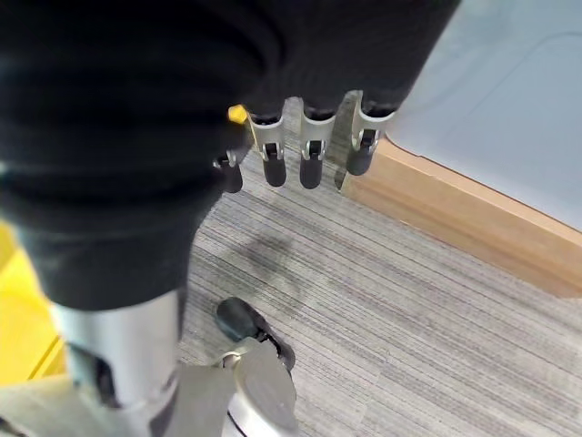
(1) From where this photo was taken, how far away is the surface at x=90, y=270? Reply in plain English.
Solution: Looks like 5.7cm.
(2) From where this photo was taken, how far away is the surface at x=239, y=203? Reply in plain English.
Solution: Looks like 63.3cm.
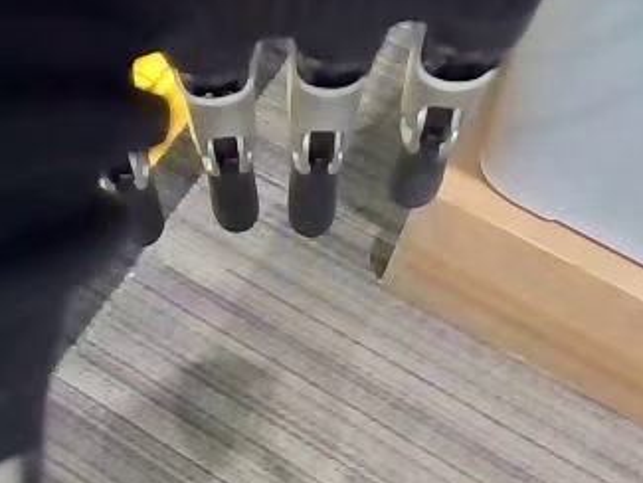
(3) From where this photo was taken, how far away is the surface at x=634, y=432? Reply in plain English.
Solution: Looks like 62.0cm.
(4) From where this photo was taken, how far away is the surface at x=446, y=454? Reply in plain English.
Solution: Looks like 58.6cm.
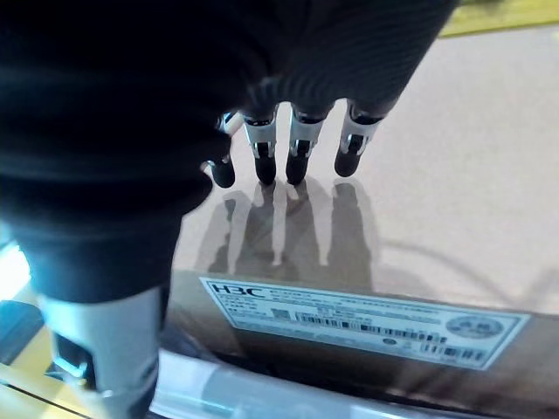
(5) From where this photo was taken, how far away is the surface at x=349, y=166? Reply in plain English.
Solution: Looks like 14.1cm.
(6) From where this photo was taken, how far away is the surface at x=292, y=339? Reply in plain English.
Solution: Looks like 16.6cm.
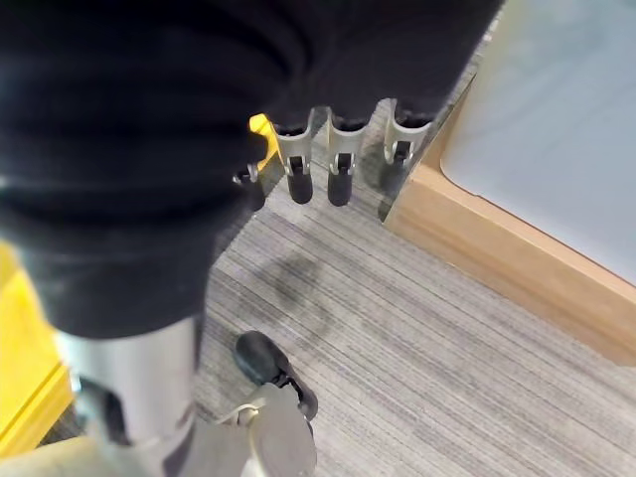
(7) From where this photo was taken, how far away is the surface at x=474, y=266? Reply in plain English.
Solution: Looks like 58.3cm.
(8) From where this photo was taken, how far away is the surface at x=325, y=238? Reply in plain English.
Solution: Looks like 62.1cm.
